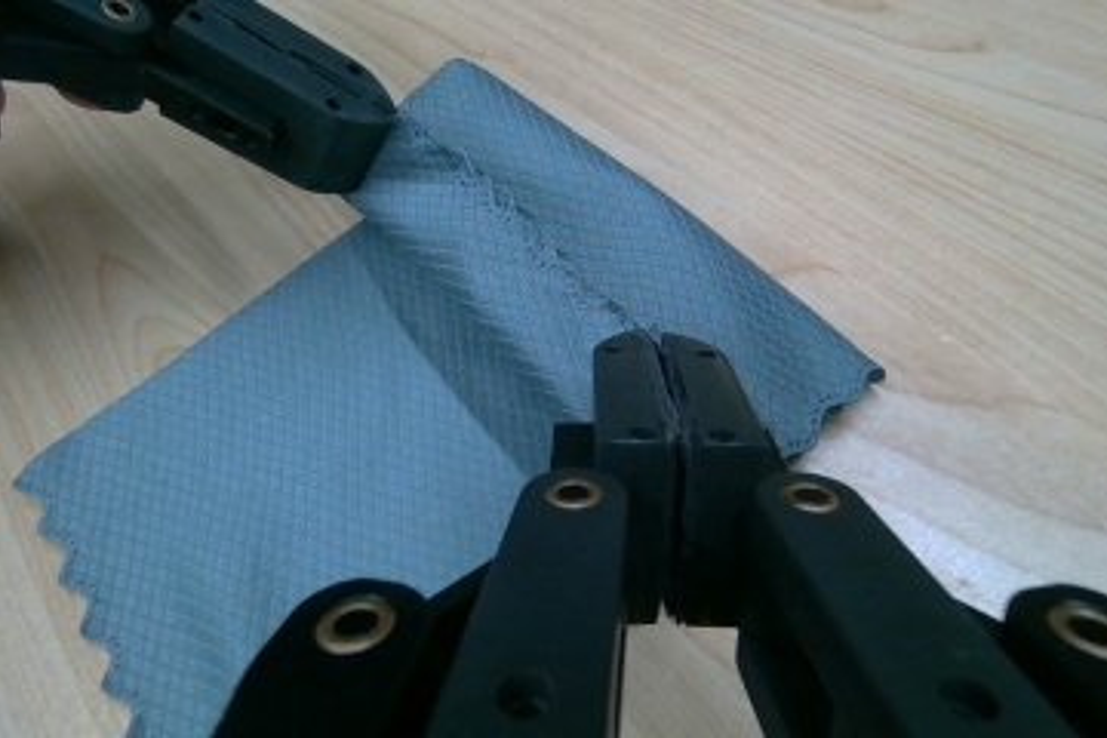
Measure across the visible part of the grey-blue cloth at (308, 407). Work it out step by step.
Physical size ≈ 15.9 cm
Edge pixels: (46, 532), (699, 223)
Size in pixels = √((699 - 46)² + (532 - 223)²) = 722 px
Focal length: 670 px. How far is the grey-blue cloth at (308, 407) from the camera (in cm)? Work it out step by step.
Depth = focal length × physical size / size in pixels = 670 × 15.9 / 722 = 14.8 cm
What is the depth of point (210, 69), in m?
0.13
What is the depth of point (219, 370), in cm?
16.4
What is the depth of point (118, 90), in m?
0.12
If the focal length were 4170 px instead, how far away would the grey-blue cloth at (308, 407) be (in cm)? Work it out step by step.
Depth = focal length × physical size / size in pixels = 4170 × 15.9 / 722 = 91.8 cm
